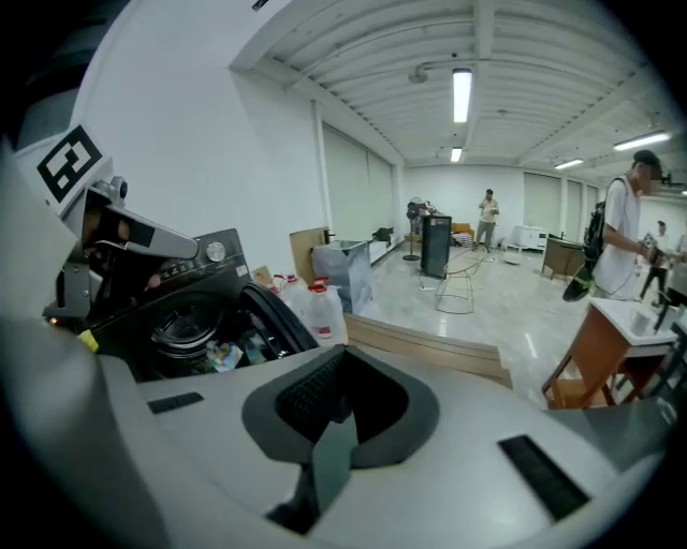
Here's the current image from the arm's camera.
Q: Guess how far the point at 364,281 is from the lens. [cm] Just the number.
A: 196
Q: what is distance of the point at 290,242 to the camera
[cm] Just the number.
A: 164
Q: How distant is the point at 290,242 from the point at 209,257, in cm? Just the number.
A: 125
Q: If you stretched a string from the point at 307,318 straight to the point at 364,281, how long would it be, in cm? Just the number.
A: 103
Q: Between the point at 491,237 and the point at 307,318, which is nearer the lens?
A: point at 307,318
